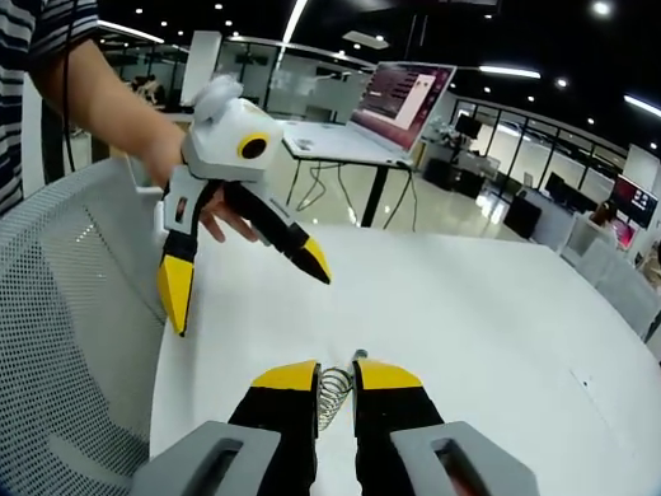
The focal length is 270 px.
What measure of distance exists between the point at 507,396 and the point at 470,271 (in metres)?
0.310

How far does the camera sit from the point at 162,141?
0.207 meters

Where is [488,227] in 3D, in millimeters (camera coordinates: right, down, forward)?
(2373, -307, 3536)

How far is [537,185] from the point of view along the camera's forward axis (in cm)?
406.1

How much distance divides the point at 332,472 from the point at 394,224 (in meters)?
2.787

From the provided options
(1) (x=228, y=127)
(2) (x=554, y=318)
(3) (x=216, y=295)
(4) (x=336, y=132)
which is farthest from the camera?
(4) (x=336, y=132)

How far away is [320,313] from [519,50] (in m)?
4.824

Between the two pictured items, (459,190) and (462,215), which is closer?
(462,215)

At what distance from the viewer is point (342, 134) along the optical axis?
2.186 feet

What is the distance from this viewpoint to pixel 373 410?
0.232 feet

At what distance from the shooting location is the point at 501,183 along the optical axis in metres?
4.700

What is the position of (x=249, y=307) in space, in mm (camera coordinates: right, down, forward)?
(-97, 71, 309)

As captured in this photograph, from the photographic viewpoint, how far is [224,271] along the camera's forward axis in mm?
352

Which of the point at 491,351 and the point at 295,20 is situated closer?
the point at 491,351

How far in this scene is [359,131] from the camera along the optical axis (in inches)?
27.93

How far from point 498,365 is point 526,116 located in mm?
6099

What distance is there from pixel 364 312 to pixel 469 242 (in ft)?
1.516

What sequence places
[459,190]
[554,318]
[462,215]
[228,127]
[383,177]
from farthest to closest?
[459,190] > [462,215] > [383,177] > [554,318] > [228,127]

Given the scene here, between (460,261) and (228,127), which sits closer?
(228,127)

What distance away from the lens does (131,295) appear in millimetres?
226

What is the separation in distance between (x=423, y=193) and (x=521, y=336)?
3982 mm

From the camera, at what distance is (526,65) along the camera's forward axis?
2767 mm

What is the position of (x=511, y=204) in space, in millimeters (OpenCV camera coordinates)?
(3188, -758, 3921)
